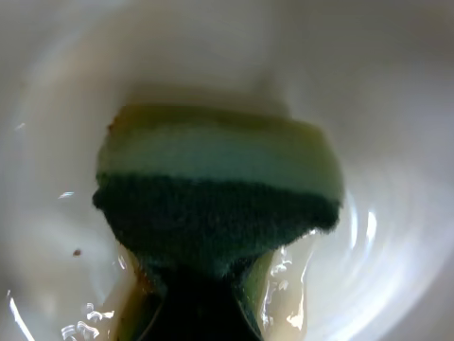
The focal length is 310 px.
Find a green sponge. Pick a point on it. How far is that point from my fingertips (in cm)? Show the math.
Where the fingertips would meet: at (198, 279), depth ≈ 9.5 cm
Green sponge: at (218, 179), depth ≈ 8.5 cm
Ahead = object depth − fingertip depth = 8.5 − 9.5 = -1.0 cm
Right of the fingertips ≈ 0.6 cm
Down from the fingertips ≈ -3.1 cm
Straight-line distance = √(ahead² + right² + down²) = √((-1.0)² + 0.6² + (-3.1)²) = 3.3 cm
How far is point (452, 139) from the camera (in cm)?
10.6
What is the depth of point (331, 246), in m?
0.111
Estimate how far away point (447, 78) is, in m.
0.098
